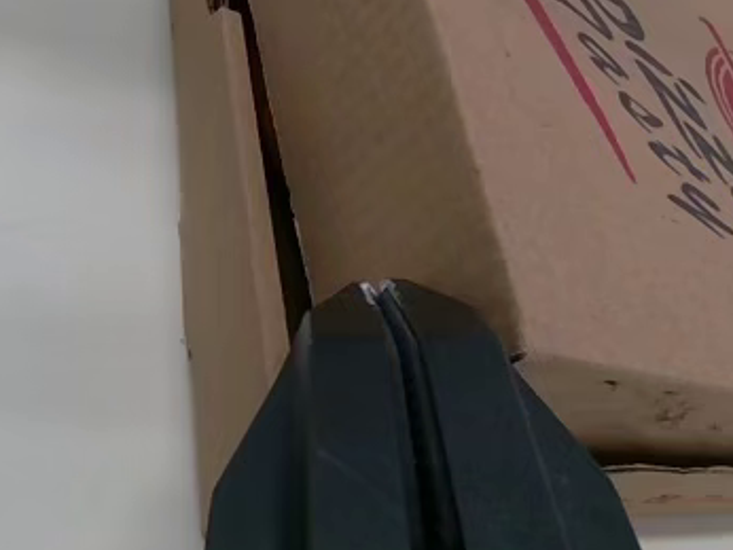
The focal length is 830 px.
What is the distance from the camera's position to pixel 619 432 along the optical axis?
0.12 m

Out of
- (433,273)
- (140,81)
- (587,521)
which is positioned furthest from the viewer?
(140,81)

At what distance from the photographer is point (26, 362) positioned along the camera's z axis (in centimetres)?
14.3

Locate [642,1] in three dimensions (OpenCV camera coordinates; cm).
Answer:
(6.1, -6.1, 18.3)

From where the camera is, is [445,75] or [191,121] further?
[191,121]

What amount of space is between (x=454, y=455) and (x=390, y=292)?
0.092 ft

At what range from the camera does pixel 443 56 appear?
0.347ft

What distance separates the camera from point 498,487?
0.213 feet

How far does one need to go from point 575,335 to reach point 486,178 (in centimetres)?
2.0

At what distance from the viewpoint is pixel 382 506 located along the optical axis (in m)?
0.06

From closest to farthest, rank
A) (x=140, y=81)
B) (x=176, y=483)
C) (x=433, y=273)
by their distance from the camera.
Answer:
(x=433, y=273)
(x=176, y=483)
(x=140, y=81)

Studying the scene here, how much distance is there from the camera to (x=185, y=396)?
15.2 centimetres

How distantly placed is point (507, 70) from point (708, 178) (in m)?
0.06

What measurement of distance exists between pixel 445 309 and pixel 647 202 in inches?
2.07

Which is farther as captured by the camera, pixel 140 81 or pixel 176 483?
pixel 140 81

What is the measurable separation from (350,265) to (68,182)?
3.20 inches

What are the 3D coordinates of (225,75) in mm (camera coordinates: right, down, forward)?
(-24, -34, 140)

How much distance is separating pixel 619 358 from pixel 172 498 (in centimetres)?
8.2

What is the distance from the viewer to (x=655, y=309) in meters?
0.11

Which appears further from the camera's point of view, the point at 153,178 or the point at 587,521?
the point at 153,178

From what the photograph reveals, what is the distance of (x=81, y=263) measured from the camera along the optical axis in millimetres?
157

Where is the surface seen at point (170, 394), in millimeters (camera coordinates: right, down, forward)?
(-36, 22, 151)

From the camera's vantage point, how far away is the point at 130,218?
16.6 centimetres
